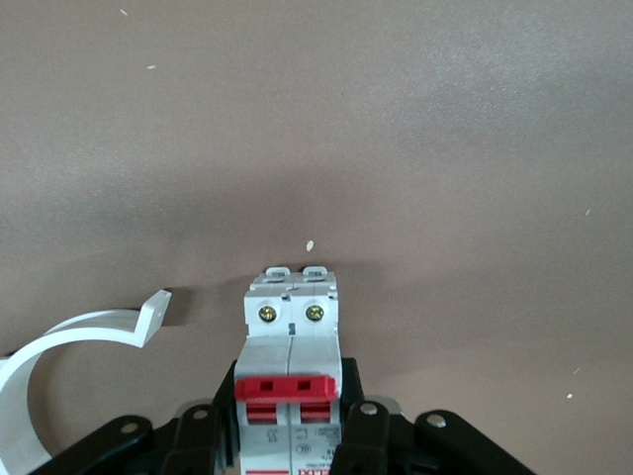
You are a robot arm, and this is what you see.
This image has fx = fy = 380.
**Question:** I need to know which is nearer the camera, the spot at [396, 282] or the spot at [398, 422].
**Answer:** spot at [398, 422]

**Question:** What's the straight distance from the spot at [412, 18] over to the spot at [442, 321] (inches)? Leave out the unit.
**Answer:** 5.5

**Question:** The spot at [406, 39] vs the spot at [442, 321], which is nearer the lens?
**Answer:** spot at [406, 39]

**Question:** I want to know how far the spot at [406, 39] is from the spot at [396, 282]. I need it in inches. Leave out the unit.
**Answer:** 4.3

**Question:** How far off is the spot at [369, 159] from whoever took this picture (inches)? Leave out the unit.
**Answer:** 6.8

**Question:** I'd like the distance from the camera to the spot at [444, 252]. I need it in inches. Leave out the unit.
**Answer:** 7.2

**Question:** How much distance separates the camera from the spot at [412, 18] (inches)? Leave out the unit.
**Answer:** 6.3

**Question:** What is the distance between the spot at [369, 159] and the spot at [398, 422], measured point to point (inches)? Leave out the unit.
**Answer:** 4.2

